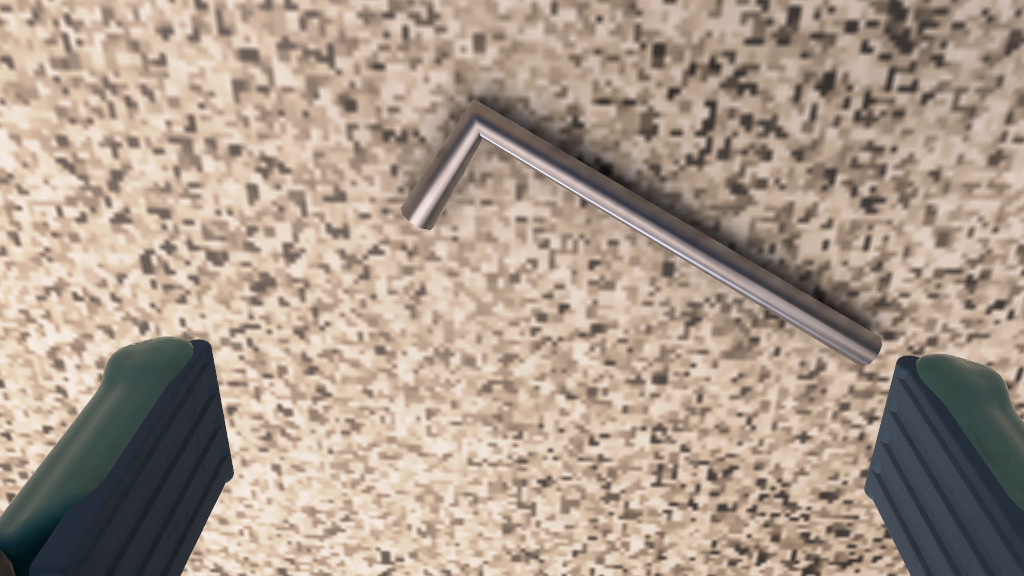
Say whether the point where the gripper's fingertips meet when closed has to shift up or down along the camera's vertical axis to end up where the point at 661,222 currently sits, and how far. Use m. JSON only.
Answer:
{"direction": "up", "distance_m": 0.032}

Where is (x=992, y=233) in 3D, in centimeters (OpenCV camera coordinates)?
(10.1, -1.1, 19.1)

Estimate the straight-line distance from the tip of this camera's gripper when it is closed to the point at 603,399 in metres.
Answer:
0.08

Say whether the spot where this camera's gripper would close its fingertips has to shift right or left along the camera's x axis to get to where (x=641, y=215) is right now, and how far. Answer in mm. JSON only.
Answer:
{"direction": "right", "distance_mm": 21}

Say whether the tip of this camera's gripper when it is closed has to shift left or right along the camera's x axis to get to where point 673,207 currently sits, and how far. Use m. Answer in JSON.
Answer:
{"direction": "right", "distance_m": 0.028}

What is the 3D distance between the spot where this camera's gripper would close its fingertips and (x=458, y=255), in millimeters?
70

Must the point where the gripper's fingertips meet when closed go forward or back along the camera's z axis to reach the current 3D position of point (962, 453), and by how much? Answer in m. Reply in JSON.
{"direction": "back", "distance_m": 0.026}

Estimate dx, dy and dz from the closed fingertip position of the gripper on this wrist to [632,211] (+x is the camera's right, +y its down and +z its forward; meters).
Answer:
(0.019, -0.034, 0.048)

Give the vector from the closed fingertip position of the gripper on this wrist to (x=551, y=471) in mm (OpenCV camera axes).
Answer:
(4, 27, 91)

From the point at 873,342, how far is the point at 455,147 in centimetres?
9.9

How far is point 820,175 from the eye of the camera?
186 mm

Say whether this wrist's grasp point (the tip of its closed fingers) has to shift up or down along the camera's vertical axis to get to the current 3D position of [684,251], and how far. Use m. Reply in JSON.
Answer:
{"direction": "up", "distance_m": 0.026}

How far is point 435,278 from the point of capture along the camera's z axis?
201 millimetres

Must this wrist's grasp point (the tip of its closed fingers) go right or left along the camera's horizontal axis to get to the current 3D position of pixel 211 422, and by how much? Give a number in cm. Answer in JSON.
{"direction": "left", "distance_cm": 4.8}

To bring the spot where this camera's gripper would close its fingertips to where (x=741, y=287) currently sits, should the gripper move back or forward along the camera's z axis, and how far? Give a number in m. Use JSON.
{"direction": "forward", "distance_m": 0.055}

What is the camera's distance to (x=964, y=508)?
0.352 ft

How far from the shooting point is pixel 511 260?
19.8 cm

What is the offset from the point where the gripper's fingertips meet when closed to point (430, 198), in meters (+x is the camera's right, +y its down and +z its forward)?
(-0.022, -0.036, 0.048)

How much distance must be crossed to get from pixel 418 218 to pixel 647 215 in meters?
0.05
